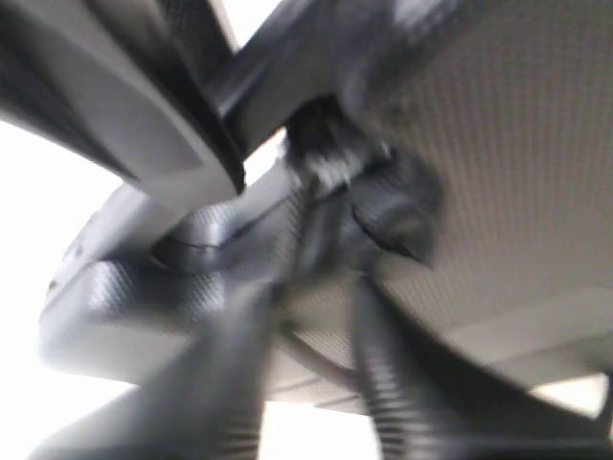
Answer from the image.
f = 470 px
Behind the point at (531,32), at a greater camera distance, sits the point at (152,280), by 9.9 centimetres.
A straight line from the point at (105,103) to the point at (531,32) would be 7.9 centimetres long.
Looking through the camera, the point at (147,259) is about 17.0 centimetres away.
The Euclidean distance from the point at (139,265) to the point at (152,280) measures 0.7 centimetres.
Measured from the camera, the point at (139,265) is 17.3 centimetres away.
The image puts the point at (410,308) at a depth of 15.7 centimetres.
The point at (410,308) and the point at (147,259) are 9.4 centimetres apart.
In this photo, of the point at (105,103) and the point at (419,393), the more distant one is the point at (105,103).
